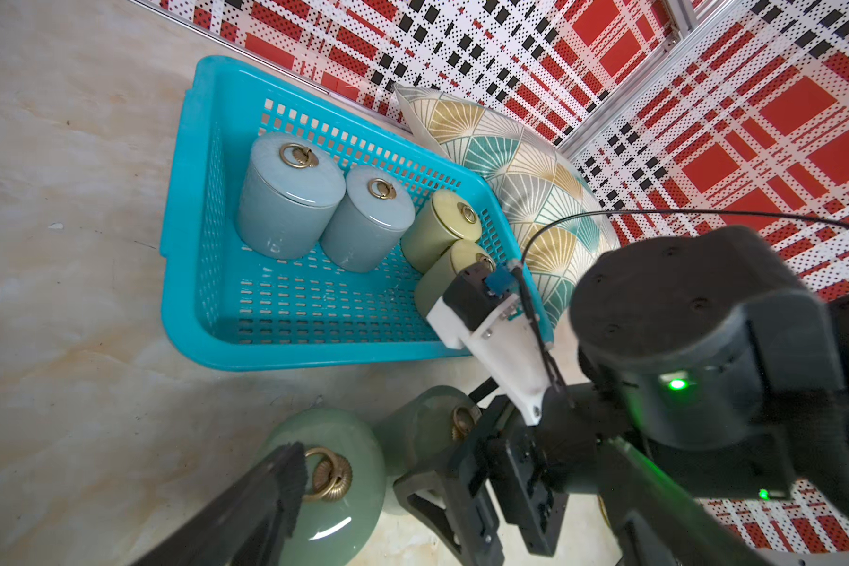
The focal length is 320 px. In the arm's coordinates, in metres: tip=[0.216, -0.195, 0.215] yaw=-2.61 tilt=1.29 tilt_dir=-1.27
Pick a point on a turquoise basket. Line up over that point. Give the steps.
Turquoise basket: pixel (188, 206)
Spot straight below the gripper: (312, 515)
Gap right in the picture ~ -0.119 m
Gap up in the picture ~ 0.133 m
Picture right, in the arm's axes = (cos(yaw), sin(yaw)) = (cos(-2.61), sin(-2.61)) = (-0.862, -0.507)
Picture up, in the arm's axes = (-sin(yaw), cos(yaw)) = (0.507, -0.862)
Move = gap right * picture right + gap up * picture up = -0.119 * (-0.862, -0.507) + 0.133 * (0.507, -0.862) = (0.170, -0.054) m
New position = tip + move = (0.216, -0.195) + (0.170, -0.054) = (0.386, -0.249) m
Distance to move = sqrt(0.170**2 + (-0.054)**2) = 0.178 m
Lined up already (within 0.02 m)? 0.178 >= 0.02, so no
